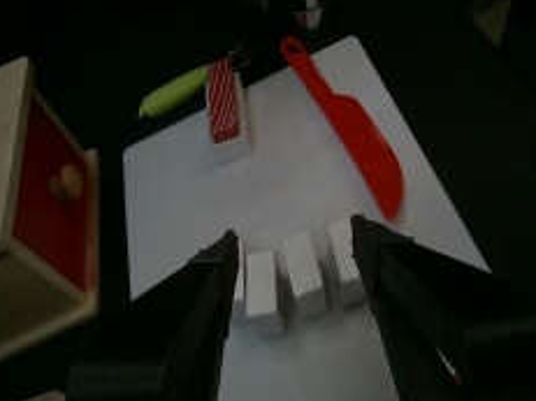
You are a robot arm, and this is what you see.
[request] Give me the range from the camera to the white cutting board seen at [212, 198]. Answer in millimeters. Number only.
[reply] 342
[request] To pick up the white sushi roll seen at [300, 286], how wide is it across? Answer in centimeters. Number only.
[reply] 2.0
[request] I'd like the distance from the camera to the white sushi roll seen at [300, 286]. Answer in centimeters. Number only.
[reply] 25.0
